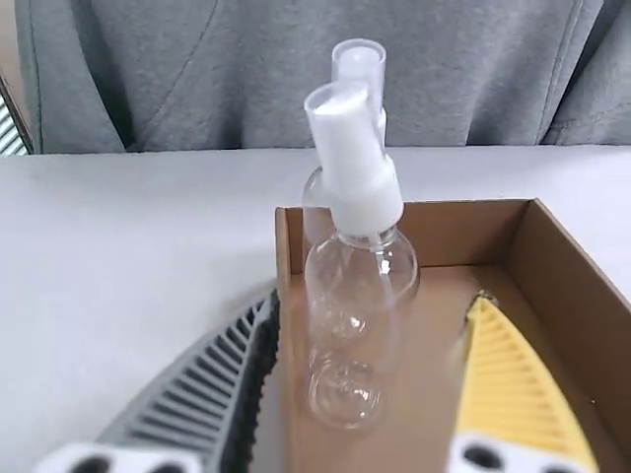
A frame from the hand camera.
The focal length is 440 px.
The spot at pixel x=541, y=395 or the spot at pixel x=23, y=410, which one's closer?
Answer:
The spot at pixel x=541, y=395.
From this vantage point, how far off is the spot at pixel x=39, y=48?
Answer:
About 37.3 cm.
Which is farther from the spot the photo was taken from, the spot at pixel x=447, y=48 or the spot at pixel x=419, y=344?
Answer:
The spot at pixel x=447, y=48.
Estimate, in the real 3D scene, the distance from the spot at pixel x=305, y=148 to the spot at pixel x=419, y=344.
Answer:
About 24.9 cm.
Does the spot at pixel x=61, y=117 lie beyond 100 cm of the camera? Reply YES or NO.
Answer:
NO.
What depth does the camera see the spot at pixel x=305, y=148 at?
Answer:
About 44.1 cm.
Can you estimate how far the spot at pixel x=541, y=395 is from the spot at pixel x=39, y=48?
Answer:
About 44.1 cm.
